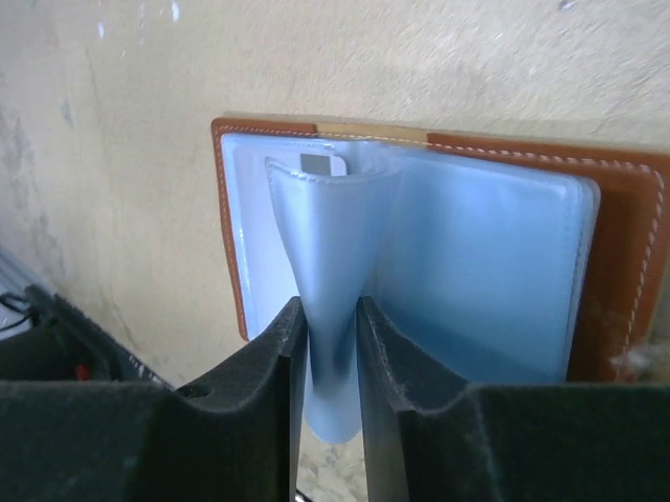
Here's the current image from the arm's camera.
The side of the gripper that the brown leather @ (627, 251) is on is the right.
